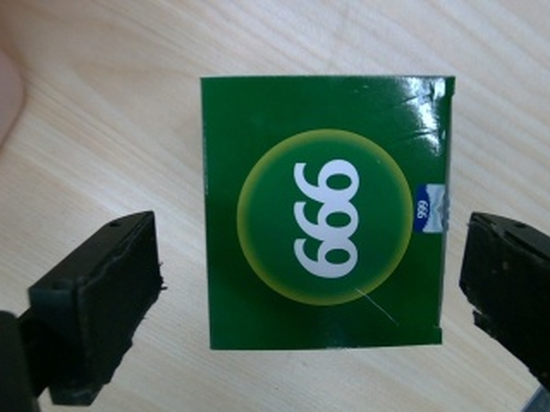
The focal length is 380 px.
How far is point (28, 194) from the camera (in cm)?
18.4
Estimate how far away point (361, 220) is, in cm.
11.4
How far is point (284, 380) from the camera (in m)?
0.202
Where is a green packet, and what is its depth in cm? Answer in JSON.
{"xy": [325, 145], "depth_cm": 11.0}
